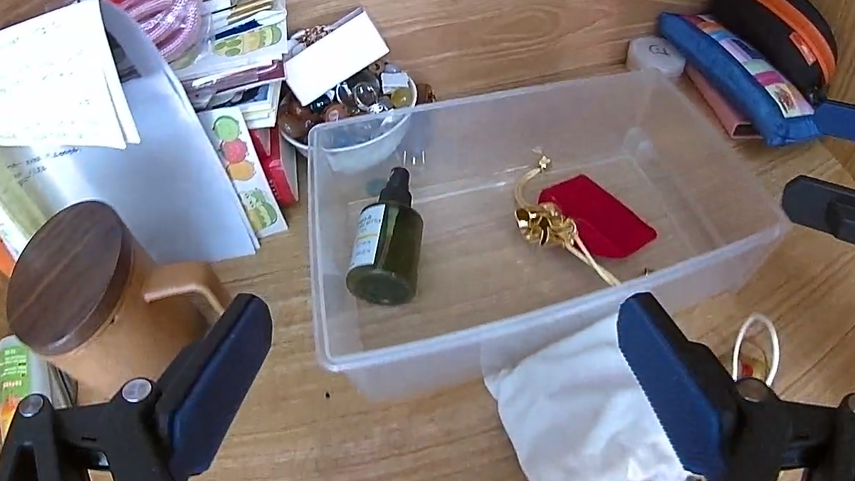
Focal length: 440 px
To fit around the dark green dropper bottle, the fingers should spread 3.9 centimeters.
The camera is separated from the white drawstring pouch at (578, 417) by 15.1 centimeters.
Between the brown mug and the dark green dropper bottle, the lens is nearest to the brown mug.
